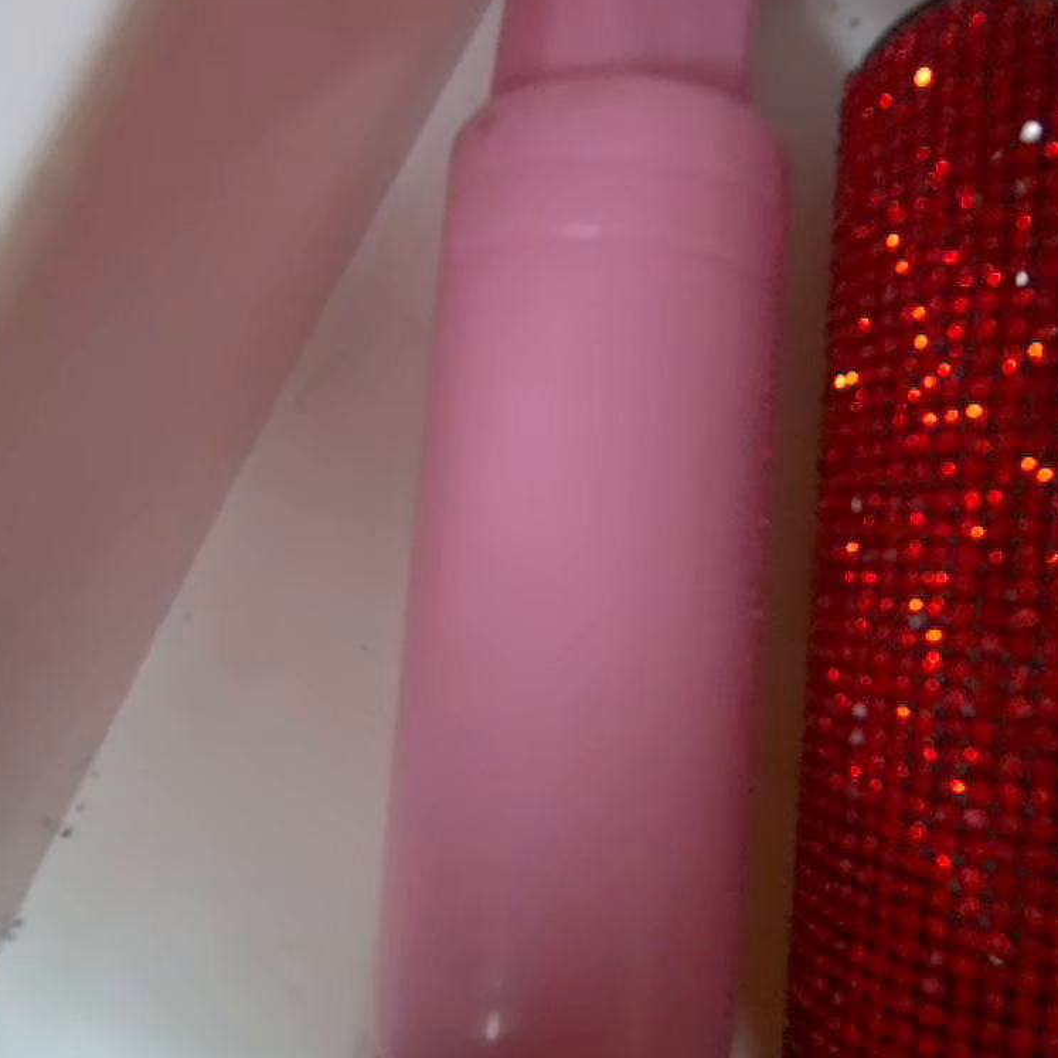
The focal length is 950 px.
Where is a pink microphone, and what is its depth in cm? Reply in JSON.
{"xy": [594, 567], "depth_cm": 7.2}
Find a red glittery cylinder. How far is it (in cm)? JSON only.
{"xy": [1051, 636], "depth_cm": 7.2}
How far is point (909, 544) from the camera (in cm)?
7.7
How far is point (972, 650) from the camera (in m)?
0.074
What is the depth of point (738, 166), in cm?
7.5
